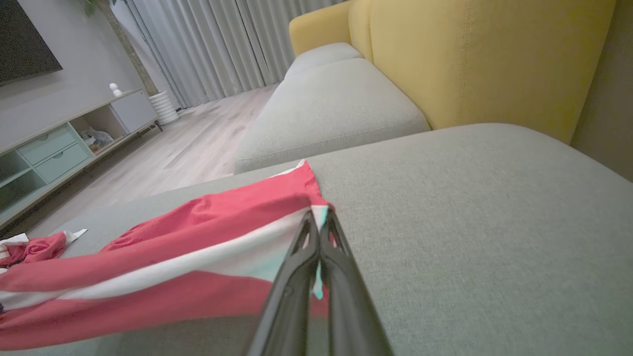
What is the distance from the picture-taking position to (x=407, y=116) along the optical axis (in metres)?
0.626

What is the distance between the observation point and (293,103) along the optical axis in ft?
2.835

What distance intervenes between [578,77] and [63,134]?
9.294 ft

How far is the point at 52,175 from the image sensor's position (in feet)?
5.519

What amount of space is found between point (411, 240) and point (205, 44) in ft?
13.000

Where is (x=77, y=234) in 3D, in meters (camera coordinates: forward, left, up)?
(0.469, 0.479, -0.073)

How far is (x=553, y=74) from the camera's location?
0.472 metres

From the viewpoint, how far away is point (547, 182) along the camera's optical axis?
28.2 cm

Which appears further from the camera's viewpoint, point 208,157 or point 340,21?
point 340,21

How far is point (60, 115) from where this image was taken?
2.069 meters

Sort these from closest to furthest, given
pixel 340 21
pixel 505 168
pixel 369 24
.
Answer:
pixel 505 168, pixel 369 24, pixel 340 21

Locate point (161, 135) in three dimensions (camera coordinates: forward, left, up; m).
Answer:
(2.658, 1.714, 0.687)

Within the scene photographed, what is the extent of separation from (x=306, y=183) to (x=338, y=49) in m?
1.902

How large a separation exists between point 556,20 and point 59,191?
3143 mm

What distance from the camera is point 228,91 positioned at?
355.2 centimetres

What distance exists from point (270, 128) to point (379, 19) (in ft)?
2.746

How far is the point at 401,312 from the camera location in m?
0.205

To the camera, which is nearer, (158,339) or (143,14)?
(158,339)

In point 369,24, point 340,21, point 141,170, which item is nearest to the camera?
point 369,24

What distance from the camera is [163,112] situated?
9.786ft

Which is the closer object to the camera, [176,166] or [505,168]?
[505,168]

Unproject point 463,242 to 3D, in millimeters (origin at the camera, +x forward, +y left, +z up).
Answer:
(241, -146, -45)

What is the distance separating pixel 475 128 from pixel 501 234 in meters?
0.287
